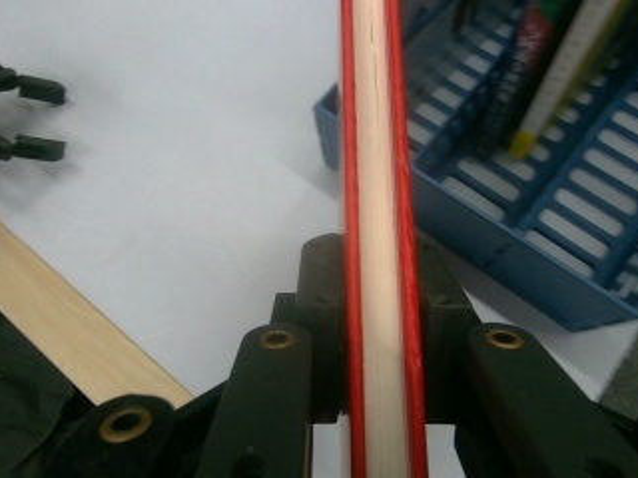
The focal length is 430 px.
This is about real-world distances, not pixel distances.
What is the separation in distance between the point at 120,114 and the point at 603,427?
0.482 m

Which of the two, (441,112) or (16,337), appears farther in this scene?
(16,337)

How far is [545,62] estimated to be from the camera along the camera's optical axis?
280 millimetres

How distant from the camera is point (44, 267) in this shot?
421 millimetres

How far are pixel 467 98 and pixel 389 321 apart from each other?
10.81 inches

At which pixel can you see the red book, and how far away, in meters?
(379, 150), 0.085 meters

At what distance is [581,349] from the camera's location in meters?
0.327

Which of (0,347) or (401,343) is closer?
(401,343)

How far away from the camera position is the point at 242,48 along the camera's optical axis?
0.451 m

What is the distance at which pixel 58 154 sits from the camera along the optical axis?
1.337 ft

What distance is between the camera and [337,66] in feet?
1.415

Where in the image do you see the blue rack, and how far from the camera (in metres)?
[591,230], 0.351 metres

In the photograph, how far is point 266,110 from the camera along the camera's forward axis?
1.393ft

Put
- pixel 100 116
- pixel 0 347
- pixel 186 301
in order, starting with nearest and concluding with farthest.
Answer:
pixel 186 301, pixel 100 116, pixel 0 347

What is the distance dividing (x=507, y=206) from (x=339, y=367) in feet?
1.086

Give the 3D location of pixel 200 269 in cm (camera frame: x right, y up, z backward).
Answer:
(-10.4, -2.7, -38.2)

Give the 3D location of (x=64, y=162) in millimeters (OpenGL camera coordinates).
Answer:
(-254, 77, -433)

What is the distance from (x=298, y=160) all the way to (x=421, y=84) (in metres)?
0.129

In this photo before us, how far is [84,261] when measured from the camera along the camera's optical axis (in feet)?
1.305
